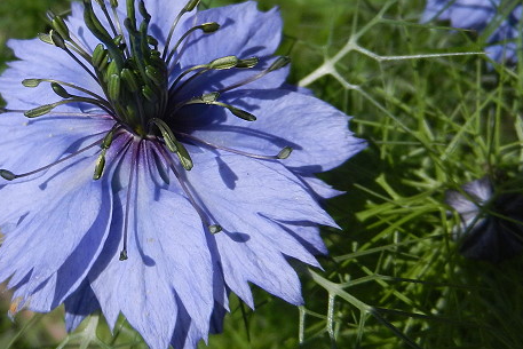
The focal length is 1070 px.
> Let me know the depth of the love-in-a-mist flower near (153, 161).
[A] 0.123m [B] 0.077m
A
